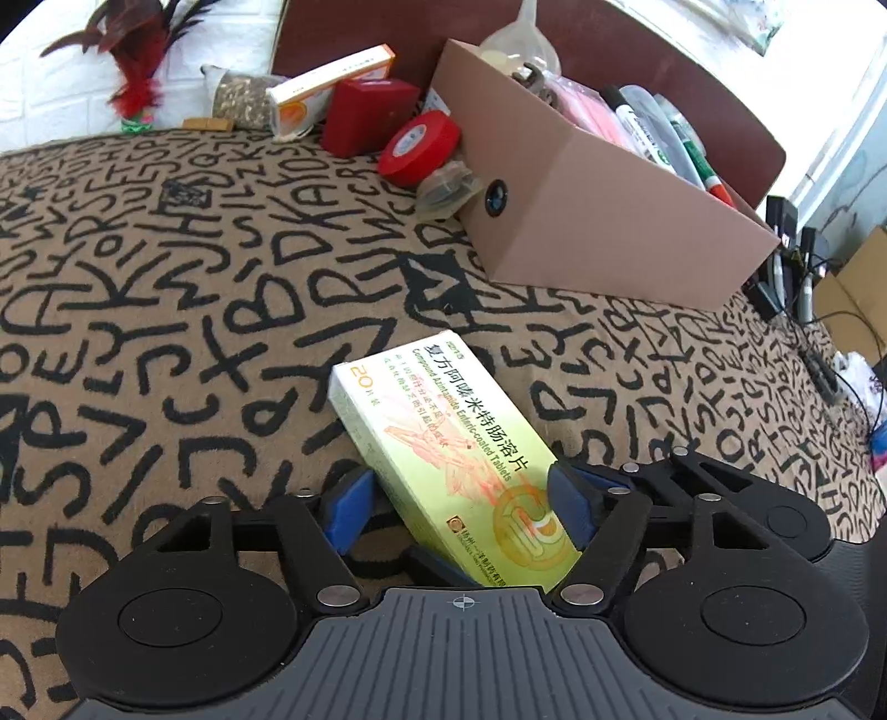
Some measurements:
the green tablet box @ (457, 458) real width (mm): 60
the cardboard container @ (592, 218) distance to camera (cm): 23.9
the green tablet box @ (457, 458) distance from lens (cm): 14.4
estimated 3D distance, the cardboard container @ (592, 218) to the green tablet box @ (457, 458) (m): 0.181
